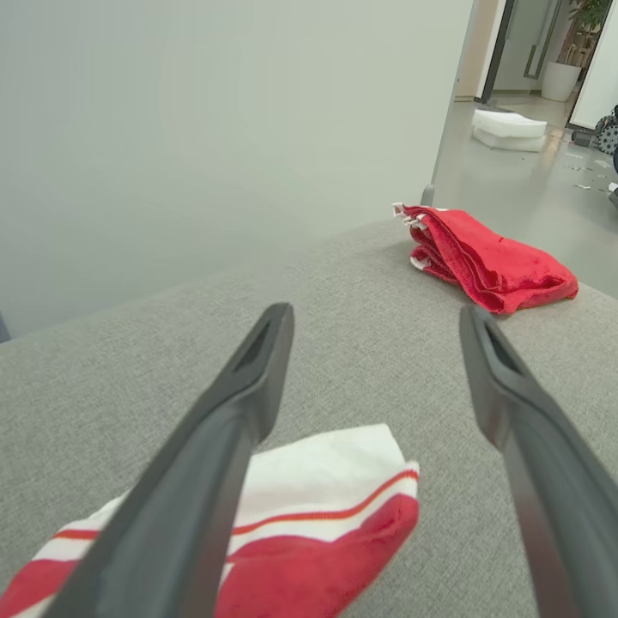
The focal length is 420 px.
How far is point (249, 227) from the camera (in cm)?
73.9
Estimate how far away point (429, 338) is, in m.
0.348
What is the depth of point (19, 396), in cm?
24.5
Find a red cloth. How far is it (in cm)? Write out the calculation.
Position in the image: (510, 275)
Edges: (410, 227), (555, 301)
Size in pixels = sqrt((555 - 410)^2 + (301 - 227)^2) = 163 px
Real size: about 16.5 cm
Depth = focal length * real size / size in pixels = 420 * 16.5 / 163 = 42.5 cm
